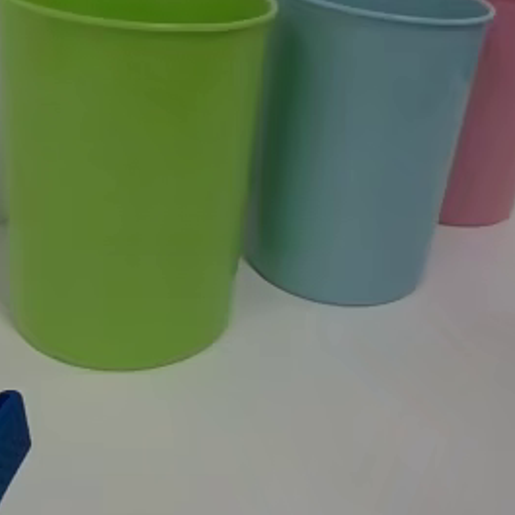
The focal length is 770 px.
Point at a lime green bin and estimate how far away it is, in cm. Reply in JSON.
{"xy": [125, 168], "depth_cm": 40.1}
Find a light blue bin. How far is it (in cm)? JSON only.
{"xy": [365, 137], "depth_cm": 49.7}
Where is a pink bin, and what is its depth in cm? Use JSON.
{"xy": [496, 90], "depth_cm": 62.4}
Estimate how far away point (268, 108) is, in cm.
53.3
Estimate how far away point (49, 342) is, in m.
0.455
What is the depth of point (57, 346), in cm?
45.4
